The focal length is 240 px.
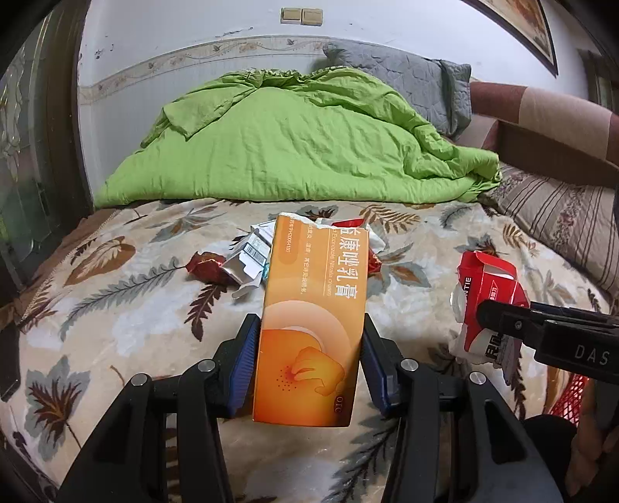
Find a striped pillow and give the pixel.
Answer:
[557, 221]

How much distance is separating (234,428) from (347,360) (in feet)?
0.39

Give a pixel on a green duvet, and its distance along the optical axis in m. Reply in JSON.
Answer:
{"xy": [302, 143], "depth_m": 0.594}

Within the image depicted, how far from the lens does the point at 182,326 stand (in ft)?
0.73

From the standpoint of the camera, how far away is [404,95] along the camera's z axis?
71.2 centimetres

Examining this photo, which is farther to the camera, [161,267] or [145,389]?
[161,267]

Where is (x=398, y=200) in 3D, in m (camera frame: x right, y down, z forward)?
(0.231, -0.147, 0.566)

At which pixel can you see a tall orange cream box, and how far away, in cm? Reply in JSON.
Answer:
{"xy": [312, 320], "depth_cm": 10.2}

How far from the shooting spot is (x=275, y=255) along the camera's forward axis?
0.11m

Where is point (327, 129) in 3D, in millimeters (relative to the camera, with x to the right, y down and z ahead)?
(55, -370, 617)

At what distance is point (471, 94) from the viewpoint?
0.73m

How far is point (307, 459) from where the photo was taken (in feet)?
0.41

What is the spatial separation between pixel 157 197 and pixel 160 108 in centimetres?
54.2

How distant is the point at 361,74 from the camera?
0.64m

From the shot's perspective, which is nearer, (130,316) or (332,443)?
(332,443)

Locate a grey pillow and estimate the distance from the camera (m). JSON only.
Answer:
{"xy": [406, 83], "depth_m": 0.691}

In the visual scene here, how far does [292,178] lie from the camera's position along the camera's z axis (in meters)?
0.54

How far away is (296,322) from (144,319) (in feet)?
0.74

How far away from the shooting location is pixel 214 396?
6.7cm

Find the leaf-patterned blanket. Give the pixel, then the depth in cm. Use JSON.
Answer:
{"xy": [115, 309], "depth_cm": 22.9}

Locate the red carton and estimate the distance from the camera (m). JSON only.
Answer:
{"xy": [476, 284], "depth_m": 0.144}

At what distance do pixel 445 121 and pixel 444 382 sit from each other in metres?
1.10

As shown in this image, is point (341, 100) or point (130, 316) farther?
point (341, 100)
